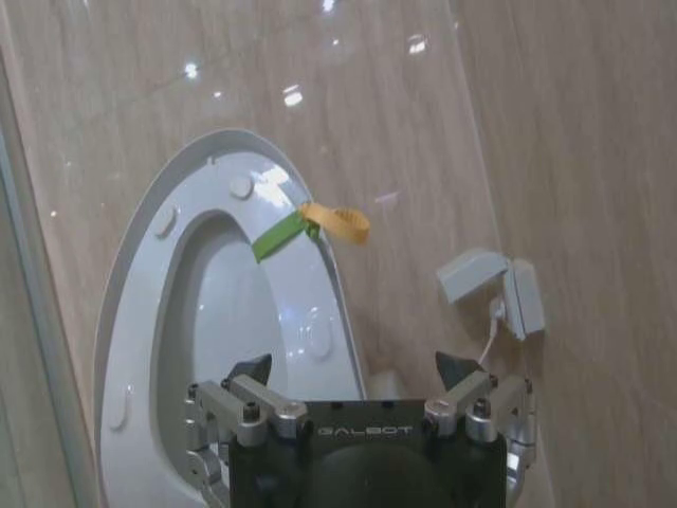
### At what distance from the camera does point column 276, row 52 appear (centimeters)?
72.2

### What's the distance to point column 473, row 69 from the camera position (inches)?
23.0

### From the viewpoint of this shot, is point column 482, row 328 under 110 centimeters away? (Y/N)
Y

